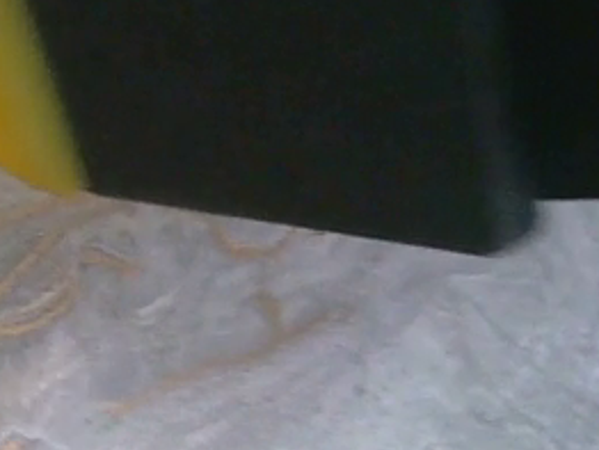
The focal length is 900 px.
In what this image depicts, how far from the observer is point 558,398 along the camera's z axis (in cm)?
20.4

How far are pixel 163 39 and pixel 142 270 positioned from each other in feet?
0.206

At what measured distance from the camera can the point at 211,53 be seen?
0.061 meters

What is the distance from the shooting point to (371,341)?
0.511ft

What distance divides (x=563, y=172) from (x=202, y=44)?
3.1cm

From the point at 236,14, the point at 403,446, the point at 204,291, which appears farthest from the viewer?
the point at 403,446

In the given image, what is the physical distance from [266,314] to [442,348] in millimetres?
47

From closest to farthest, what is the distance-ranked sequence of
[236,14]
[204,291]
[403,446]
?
[236,14], [204,291], [403,446]

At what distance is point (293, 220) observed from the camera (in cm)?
6.8

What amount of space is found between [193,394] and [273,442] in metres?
0.020

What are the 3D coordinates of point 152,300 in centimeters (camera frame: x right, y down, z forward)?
(-2.0, 1.0, 12.2)

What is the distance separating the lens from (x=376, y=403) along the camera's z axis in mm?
159

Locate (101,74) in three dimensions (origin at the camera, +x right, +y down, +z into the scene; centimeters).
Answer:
(-1.4, -1.1, 6.3)

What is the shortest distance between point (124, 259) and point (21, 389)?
0.021 m

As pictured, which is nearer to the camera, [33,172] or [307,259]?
[33,172]

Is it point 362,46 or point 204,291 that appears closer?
point 362,46

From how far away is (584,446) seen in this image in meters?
0.215

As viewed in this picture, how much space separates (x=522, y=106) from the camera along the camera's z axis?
6.8cm

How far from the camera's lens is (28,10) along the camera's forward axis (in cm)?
6.1

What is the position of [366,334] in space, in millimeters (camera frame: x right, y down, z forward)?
(11, 19, 155)

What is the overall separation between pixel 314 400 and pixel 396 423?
0.076 ft

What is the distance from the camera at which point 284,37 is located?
6.1 centimetres

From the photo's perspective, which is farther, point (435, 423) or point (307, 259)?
point (435, 423)
